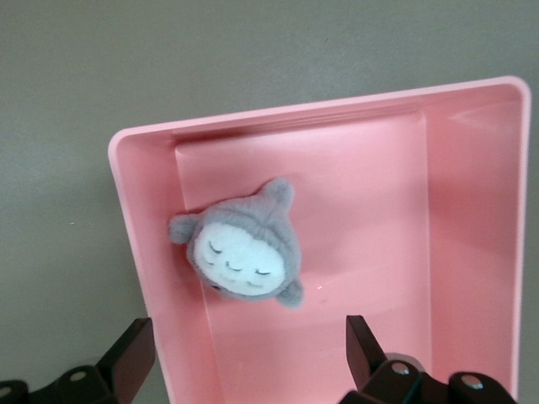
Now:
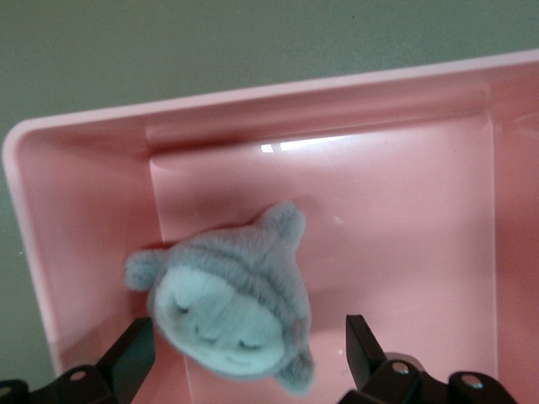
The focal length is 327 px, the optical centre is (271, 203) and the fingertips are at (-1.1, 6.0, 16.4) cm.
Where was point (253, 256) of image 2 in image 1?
[262, 215]
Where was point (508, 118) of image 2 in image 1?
[437, 115]
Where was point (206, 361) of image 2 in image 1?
[232, 287]
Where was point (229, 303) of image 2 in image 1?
[248, 245]
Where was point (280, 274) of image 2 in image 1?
[280, 226]
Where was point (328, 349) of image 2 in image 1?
[311, 284]
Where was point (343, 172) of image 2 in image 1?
[320, 156]
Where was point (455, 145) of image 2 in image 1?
[399, 134]
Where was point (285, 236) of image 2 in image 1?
[281, 202]
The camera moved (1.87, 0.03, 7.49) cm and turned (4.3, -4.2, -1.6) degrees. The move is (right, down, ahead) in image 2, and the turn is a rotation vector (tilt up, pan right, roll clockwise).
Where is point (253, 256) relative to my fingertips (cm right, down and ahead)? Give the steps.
Match in image 1: (262, 215)
Lens distortion: small
Corrected for the turn = (262, 215) rotated by (-4.3, 4.2, 1.6) degrees = (285, 240)
Parallax in x = 285 - 253 = 32 px
Pixels from centre = 285 - 271 = 14 px
Depth = (focal length * move right - pixels from centre * move ahead) / parallax = (327 * 1.87 - 14 * 7.49) / 32 = (611.49 - 104.86) / 32 = 506.63 / 32 = 15.8 cm
Right of the camera = (x - centre x) * depth / focal length = (253 - 271) * 15.8 / 327 = -0.9 cm
Down from the camera = (y - centre y) * depth / focal length = (256 - 203) * 15.8 / 327 = 2.6 cm
From the fingertips = (right, down, depth) - fingertips = (-0.9, 2.6, 15.8) - (-1.1, 6.0, 16.4) = (0.2, -3.4, -0.6) cm
Is that point where the fingertips would close? no
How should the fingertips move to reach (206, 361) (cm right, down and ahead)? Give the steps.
Match in image 1: (232, 287)
Lens distortion: small
Corrected for the turn = (232, 287) rotated by (-4.3, 4.2, 1.6) degrees = (253, 312)
Parallax in y = 312 - 361 = -49 px
Pixels from centre = 312 - 203 = 109 px
Depth = (focal length * move down - pixels from centre * move ahead) / parallax = (327 * 0.03 - 109 * 7.49) / (-49) = (9.81 - 816.41) / (-49) = -806.6 / (-49) = 16.5 cm
Right of the camera = (x - centre x) * depth / focal length = (206 - 271) * 16.5 / 327 = -3.3 cm
Down from the camera = (y - centre y) * depth / focal length = (361 - 203) * 16.5 / 327 = 8.0 cm
From the fingertips = (right, down, depth) - fingertips = (-3.3, 8.0, 16.5) - (-1.1, 6.0, 16.4) = (-2.2, 2.0, 0.1) cm
Is that point where the fingertips would close? no
